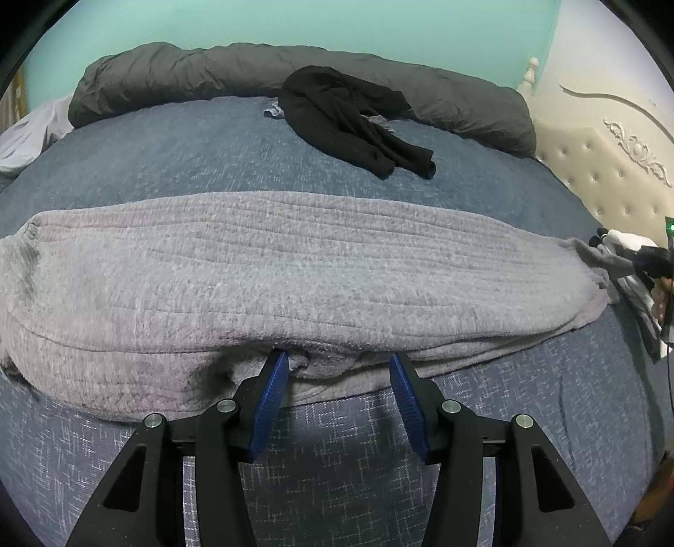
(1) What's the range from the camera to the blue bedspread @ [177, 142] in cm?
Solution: about 35 centimeters
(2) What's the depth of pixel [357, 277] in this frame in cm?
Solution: about 17 centimeters
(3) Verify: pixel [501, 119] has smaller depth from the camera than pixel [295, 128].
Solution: nope
